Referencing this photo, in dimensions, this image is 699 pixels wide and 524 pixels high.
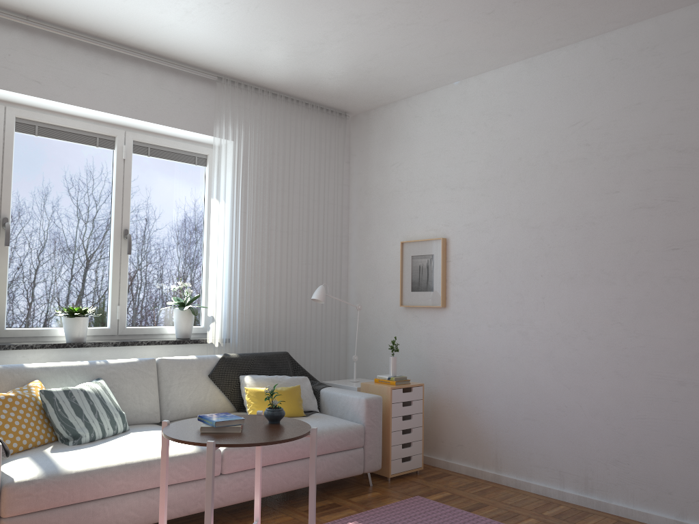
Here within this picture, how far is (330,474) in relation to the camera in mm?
3722

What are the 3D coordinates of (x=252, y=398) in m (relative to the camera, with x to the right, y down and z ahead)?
(-0.62, 0.81, 3.88)

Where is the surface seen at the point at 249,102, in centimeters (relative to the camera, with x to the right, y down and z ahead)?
(-77, -131, 465)

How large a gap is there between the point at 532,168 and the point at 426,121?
1.08 meters

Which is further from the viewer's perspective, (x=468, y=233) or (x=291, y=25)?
(x=468, y=233)

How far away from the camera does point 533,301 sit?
4.02 m

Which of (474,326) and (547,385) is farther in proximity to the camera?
(474,326)

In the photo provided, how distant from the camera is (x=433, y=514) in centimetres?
348

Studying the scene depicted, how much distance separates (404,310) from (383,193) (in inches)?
40.0

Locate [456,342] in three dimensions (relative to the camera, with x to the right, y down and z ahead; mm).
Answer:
(791, 515, 4480)

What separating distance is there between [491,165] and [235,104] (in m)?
1.95

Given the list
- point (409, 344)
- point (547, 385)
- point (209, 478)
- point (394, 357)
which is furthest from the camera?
point (409, 344)

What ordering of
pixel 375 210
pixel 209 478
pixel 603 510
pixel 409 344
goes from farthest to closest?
1. pixel 375 210
2. pixel 409 344
3. pixel 603 510
4. pixel 209 478

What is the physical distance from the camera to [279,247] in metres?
4.81

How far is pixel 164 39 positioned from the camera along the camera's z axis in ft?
12.9

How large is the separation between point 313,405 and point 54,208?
218 centimetres

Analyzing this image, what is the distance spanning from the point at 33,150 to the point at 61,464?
2.17 m

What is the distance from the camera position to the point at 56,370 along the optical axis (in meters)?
3.43

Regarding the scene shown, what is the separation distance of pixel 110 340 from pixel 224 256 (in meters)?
0.97

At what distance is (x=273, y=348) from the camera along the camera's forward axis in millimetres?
4741

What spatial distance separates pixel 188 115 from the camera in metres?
4.41

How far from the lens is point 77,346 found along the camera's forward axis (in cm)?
381
